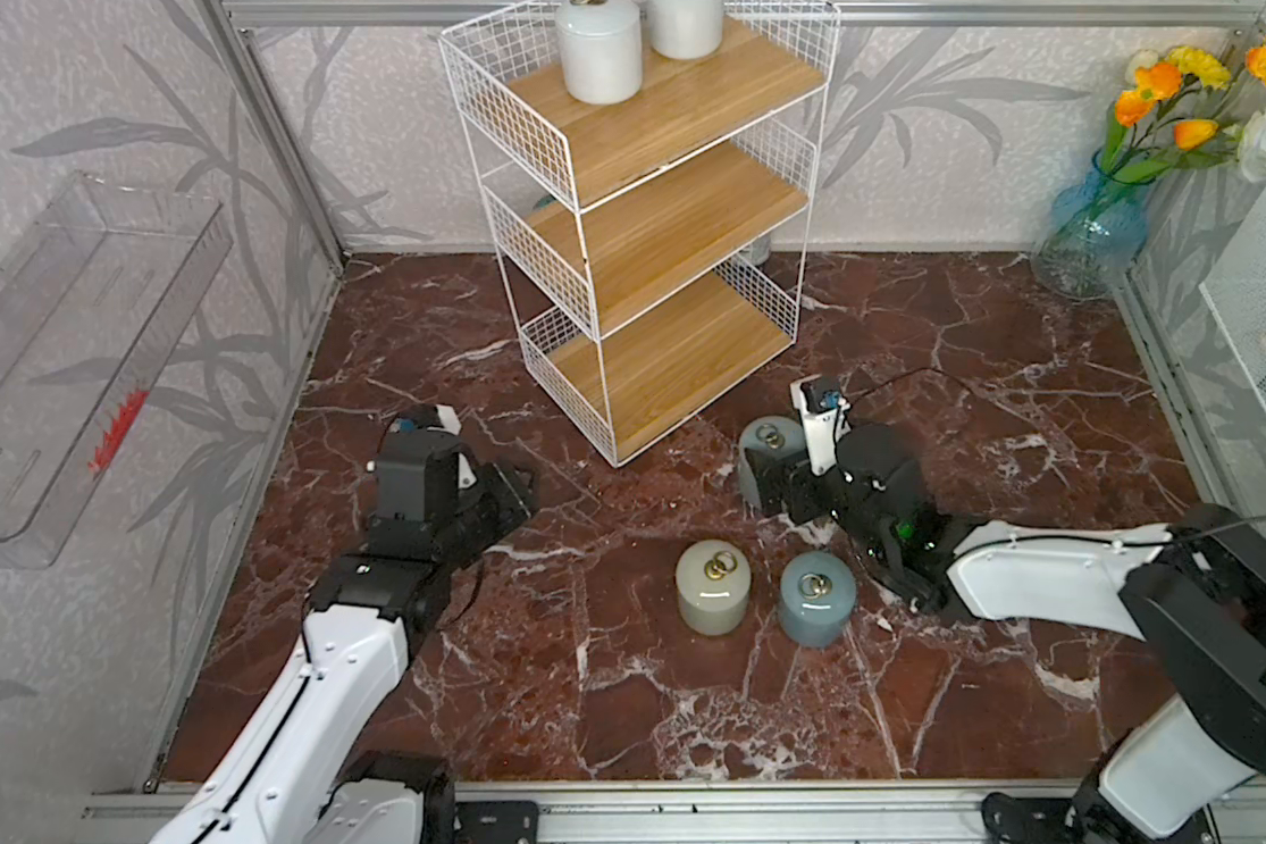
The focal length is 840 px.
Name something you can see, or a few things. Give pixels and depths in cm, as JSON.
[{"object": "blue glass vase", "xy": [1095, 236], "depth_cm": 111.1}]
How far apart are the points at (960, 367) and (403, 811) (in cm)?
80.5
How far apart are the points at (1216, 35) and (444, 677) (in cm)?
114.8
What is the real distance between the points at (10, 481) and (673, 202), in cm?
63.2
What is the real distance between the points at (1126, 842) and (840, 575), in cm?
30.4
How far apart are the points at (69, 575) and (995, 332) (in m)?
1.079
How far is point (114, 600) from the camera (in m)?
0.815
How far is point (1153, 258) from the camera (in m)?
1.239
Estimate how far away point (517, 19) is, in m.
0.777
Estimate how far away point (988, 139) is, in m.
1.139
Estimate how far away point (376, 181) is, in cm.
117.4
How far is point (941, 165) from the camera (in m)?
1.171
